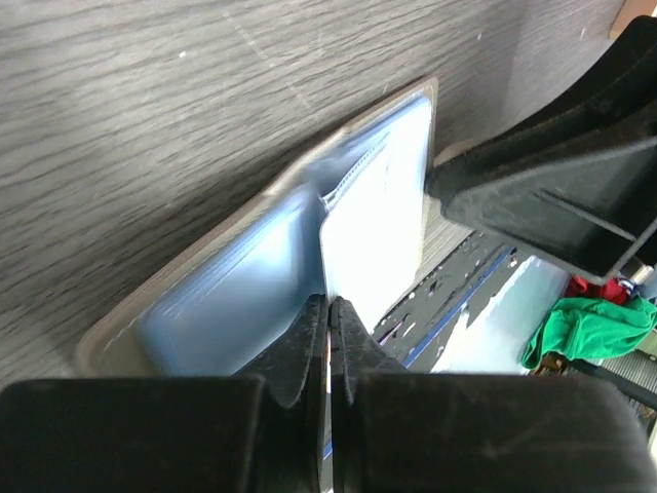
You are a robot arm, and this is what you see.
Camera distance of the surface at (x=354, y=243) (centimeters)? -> Estimated at 15.3 cm.
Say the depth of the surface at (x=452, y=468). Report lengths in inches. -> 1.2 in or so.
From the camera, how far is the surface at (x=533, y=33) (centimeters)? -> About 24.0 cm from the camera.
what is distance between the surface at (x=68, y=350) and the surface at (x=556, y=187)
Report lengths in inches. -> That's roughly 6.9 in.
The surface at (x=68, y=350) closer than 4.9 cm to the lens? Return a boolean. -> False
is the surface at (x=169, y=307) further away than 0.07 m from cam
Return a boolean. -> True
